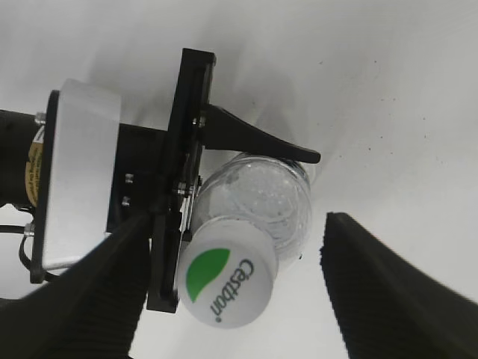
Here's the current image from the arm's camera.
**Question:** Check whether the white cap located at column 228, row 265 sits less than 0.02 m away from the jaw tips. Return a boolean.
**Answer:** True

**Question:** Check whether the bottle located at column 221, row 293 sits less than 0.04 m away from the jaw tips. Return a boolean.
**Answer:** True

